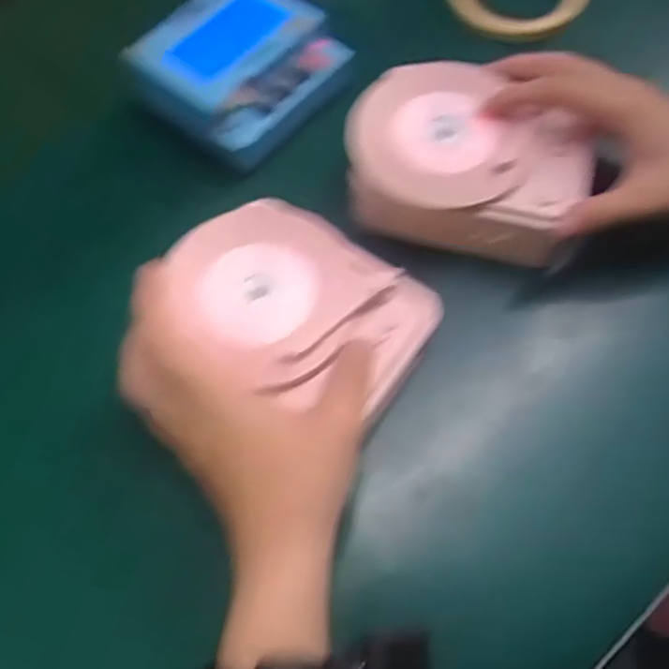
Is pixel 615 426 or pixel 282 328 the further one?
pixel 615 426

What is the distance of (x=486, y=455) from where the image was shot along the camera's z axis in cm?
41.7

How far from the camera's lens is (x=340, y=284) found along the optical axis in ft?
1.085

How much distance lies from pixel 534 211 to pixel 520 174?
0.022 m

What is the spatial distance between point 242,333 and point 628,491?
26.4cm

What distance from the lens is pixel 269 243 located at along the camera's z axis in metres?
0.338

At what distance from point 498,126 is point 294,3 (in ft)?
0.518

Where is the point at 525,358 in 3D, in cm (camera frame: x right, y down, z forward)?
(11.7, 1.5, 40.0)

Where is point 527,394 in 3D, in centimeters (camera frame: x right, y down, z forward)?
(12.1, 3.8, 40.7)

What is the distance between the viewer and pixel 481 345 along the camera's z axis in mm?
401

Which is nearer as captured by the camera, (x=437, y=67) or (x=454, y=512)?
(x=437, y=67)

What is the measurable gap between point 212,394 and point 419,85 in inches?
8.49

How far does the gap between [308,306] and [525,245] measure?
12.9 centimetres

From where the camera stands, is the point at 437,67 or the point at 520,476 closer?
the point at 437,67

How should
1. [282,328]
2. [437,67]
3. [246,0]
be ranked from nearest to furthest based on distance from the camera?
[282,328]
[437,67]
[246,0]

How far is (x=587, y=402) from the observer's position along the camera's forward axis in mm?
404

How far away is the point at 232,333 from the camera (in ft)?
1.039

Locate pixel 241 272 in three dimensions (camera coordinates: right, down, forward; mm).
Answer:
(-48, -32, 335)

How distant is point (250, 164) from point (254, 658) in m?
0.295

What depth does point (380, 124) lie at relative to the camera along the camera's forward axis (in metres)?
0.363

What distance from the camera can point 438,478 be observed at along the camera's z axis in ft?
1.374

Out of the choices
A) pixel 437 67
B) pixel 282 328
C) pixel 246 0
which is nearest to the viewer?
pixel 282 328

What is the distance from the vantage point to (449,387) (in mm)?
412
